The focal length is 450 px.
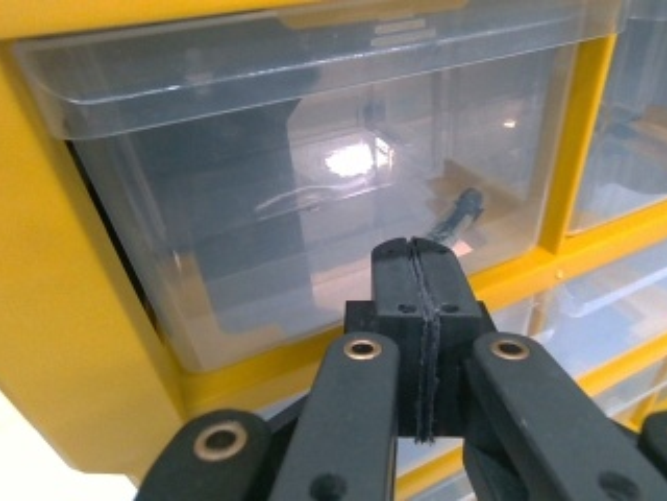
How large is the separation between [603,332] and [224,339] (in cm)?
18.2

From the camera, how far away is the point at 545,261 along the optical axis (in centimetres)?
14.3

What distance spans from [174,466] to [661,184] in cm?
18.0

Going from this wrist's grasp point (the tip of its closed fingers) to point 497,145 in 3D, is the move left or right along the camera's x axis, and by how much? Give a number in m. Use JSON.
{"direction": "right", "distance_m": 0.026}

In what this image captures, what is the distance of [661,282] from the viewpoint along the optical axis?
20.0 centimetres

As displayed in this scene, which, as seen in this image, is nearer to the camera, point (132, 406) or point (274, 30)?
point (274, 30)

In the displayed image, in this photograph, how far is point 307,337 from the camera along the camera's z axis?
0.110m

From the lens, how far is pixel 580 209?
14.3 cm

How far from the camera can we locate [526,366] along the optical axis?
0.067m

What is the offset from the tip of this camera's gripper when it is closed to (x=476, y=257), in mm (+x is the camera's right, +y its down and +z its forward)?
(25, -5, 20)

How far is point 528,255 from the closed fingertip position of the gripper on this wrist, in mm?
57

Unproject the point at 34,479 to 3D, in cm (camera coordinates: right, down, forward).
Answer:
(-21.3, 16.3, 33.6)

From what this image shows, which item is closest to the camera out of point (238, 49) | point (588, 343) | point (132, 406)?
point (238, 49)

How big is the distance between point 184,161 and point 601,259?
139mm

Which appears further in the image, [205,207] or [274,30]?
[205,207]

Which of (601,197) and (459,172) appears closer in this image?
(459,172)

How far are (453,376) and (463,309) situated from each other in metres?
0.013

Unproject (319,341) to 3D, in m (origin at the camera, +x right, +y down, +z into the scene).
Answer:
(-0.003, 0.022, 0.109)

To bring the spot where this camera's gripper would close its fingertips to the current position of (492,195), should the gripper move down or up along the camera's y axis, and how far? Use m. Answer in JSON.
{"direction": "up", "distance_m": 0.022}

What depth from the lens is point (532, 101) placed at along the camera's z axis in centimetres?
11.7

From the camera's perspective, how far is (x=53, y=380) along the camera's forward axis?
0.085 m

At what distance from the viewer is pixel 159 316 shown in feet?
0.351

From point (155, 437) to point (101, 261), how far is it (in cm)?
4.8

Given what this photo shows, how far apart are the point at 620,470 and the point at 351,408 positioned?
32 mm

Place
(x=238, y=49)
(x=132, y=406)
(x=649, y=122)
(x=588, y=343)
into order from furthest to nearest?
(x=588, y=343) > (x=649, y=122) > (x=132, y=406) > (x=238, y=49)

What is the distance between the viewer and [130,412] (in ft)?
0.316

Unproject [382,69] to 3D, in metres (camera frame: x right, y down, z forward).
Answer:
(0.009, -0.032, 0.080)
